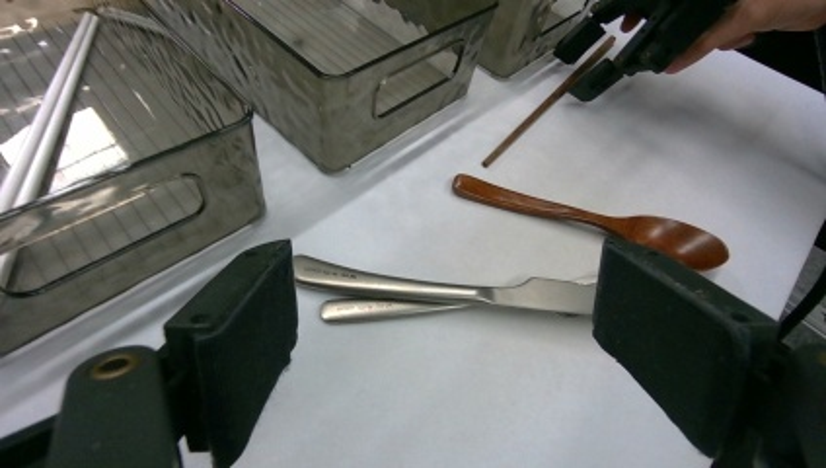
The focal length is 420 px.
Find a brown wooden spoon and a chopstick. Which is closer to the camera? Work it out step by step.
Brown wooden spoon: pixel (680, 240), depth ~ 27.2 cm
Chopstick: pixel (534, 116), depth ~ 34.6 cm
Depths: 27.2 < 34.6
Closer: brown wooden spoon
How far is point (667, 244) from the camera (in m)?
0.27
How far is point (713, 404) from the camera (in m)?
0.07
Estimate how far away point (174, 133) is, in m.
0.28
